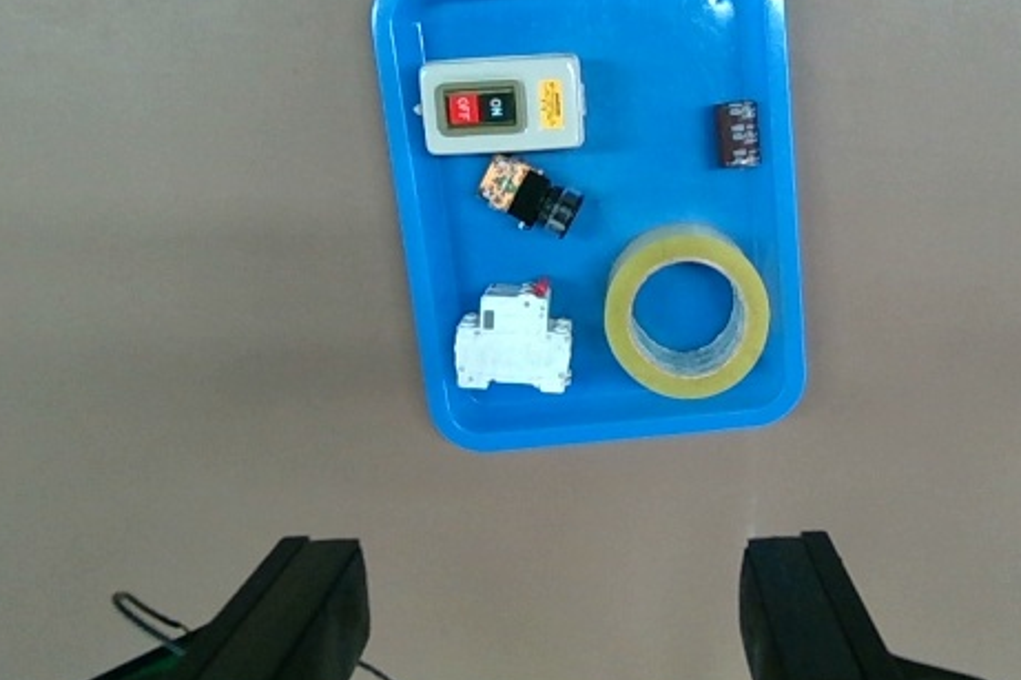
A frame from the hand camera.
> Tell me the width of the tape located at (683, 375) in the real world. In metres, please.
Maybe 0.108 m.
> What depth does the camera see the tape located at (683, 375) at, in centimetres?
58.1 cm, roughly.
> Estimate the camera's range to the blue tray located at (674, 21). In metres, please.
Maybe 0.573 m.
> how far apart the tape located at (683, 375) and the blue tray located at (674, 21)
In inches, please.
About 9.4 in, straight-line.
